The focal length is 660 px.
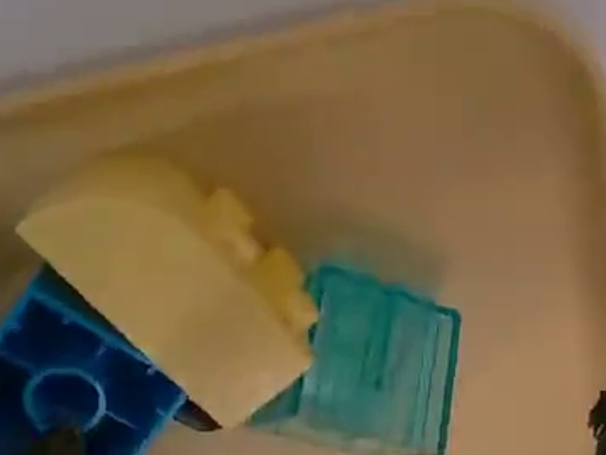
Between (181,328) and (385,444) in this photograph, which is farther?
(385,444)

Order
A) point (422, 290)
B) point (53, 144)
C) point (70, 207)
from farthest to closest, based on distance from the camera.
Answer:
1. point (422, 290)
2. point (53, 144)
3. point (70, 207)

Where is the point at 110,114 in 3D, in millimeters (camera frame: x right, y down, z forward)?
(-36, -21, 125)

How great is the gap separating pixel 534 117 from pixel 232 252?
0.230 ft

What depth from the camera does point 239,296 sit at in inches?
4.28

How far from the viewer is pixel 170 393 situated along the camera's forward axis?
115mm

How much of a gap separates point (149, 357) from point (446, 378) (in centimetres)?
6.1

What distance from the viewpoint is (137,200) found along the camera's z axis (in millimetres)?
103

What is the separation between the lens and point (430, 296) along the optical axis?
0.146 metres

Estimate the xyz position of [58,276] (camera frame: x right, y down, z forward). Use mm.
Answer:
(-40, 8, 112)

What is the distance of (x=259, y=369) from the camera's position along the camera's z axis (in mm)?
112

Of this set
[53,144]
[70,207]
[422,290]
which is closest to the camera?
[70,207]

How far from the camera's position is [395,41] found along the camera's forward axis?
126 millimetres

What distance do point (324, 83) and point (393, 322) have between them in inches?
1.93

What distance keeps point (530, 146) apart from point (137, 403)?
0.093 metres

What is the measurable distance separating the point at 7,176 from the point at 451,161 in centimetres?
8.7

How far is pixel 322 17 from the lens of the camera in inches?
5.06

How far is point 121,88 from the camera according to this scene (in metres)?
0.123

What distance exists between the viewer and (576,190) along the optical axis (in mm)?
141

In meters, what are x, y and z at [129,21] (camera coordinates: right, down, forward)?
(-0.032, -0.038, 0.123)

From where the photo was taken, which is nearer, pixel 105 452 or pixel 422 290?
pixel 105 452

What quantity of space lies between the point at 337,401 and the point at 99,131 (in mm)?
69

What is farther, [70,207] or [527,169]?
[527,169]
